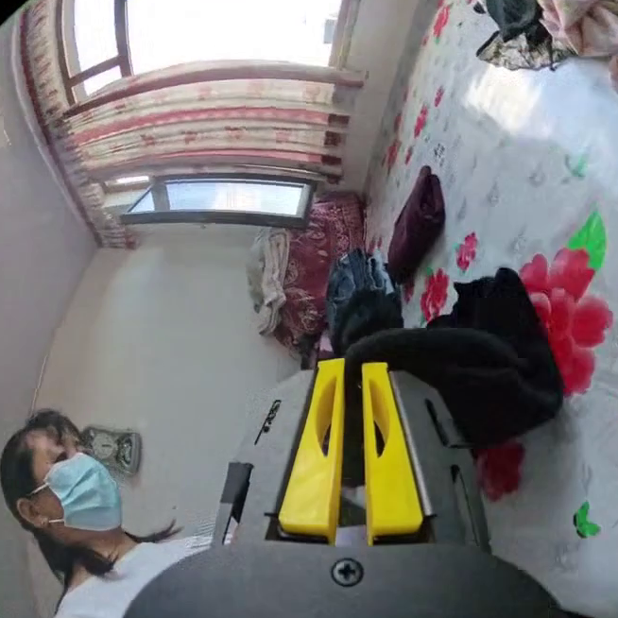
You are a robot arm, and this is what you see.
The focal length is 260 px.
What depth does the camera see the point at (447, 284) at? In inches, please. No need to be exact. It's roughly 22 in from the lens.
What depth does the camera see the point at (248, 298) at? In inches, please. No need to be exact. It's roughly 83 in from the lens.
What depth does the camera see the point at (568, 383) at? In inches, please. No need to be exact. It's roughly 8 in from the lens.
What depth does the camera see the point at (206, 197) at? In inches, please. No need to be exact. It's roughly 81 in from the lens.
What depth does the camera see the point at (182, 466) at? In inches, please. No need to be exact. It's roughly 56 in from the lens.
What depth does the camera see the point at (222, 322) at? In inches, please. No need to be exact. It's roughly 78 in from the lens.
